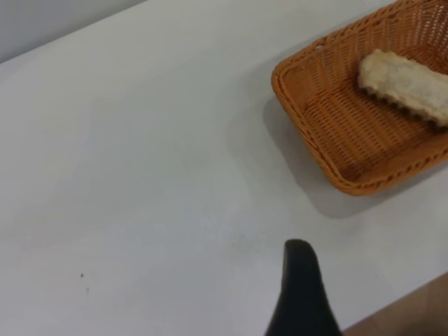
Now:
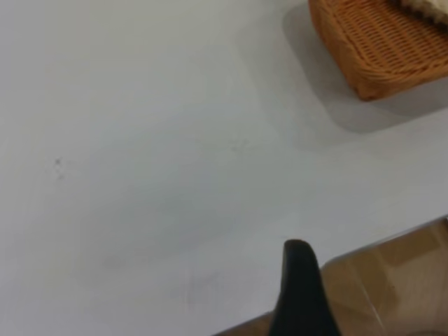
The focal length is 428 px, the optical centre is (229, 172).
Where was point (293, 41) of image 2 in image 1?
[273, 134]
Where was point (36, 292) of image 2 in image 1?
out of view
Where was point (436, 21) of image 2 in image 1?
[401, 108]
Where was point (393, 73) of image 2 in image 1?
[362, 187]
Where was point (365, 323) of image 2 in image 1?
out of view
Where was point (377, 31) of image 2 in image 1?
[348, 121]
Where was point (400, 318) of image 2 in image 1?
out of view
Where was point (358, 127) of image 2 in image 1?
[337, 221]
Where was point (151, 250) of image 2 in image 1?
out of view
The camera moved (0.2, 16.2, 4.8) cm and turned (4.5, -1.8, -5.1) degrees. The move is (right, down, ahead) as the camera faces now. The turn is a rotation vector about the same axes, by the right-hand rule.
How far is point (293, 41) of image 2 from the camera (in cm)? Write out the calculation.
Match in image 1: (273, 134)
Lens distortion: small
Without the rotation = (273, 134) rotated by (-4.5, 1.8, 5.1) degrees = (288, 172)
Shift in y = 172 - 41 = 131 px
Pixels from centre = 172 - 172 = 0 px
Depth = (focal length · move down - pixels from centre · move ahead) / shift = (428 · 16.2 - 0 · 4.8) / 131 = (6933.6 - 0) / 131 = 6933.6 / 131 = 52.9 cm
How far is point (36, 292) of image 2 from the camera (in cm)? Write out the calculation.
Match in image 1: out of view, so can't triangulate
Depth by eye ≈ 39.4 cm
